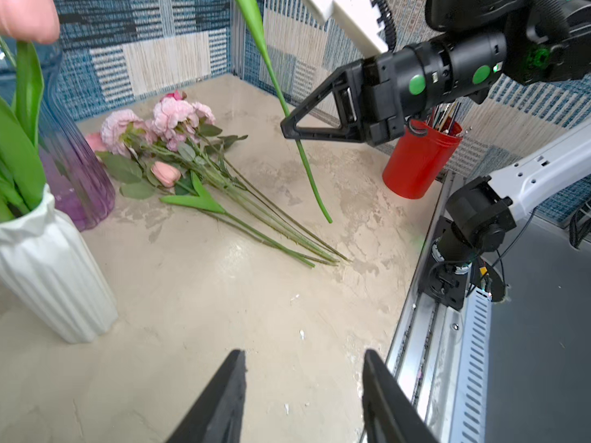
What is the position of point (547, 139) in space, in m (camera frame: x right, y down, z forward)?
(0.554, -0.169, 0.568)

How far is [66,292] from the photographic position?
0.26m

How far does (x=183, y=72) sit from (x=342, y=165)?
52.6cm

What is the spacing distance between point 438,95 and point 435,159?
1.054 ft

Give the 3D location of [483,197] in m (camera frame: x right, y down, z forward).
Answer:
(0.280, -0.033, 0.392)

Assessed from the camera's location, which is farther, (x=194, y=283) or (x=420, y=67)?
(x=194, y=283)

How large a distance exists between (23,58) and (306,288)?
0.36 m

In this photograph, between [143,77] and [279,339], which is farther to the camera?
[143,77]

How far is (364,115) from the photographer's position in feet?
0.83

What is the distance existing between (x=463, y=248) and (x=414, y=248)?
85 millimetres

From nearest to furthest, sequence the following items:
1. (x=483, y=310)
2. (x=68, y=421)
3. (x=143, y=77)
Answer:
(x=68, y=421) → (x=483, y=310) → (x=143, y=77)

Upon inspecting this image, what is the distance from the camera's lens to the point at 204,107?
0.59 meters

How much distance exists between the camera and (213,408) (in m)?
0.07

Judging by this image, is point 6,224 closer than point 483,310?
Yes

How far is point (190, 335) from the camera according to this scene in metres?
0.35

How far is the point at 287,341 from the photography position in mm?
361

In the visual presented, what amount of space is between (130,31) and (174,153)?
34.7cm

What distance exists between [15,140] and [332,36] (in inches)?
28.19

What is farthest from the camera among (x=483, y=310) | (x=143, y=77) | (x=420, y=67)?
(x=143, y=77)

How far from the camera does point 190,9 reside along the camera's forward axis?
69.9 cm

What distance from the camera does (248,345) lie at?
350mm

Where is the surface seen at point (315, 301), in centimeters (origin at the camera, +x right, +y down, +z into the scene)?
(3.0, 11.0, 40.4)

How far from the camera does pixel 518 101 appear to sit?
0.56 m
